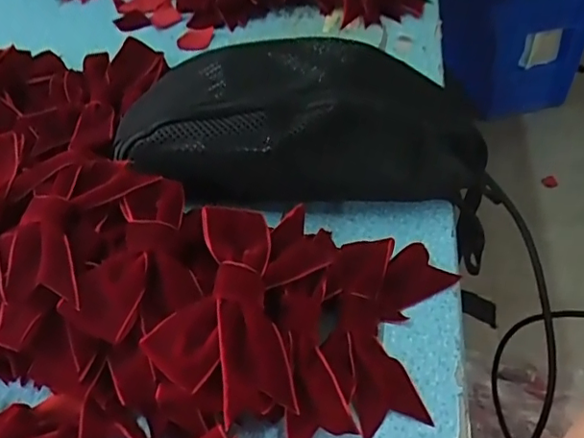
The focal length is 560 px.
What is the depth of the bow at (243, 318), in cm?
32.6
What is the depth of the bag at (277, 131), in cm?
40.5
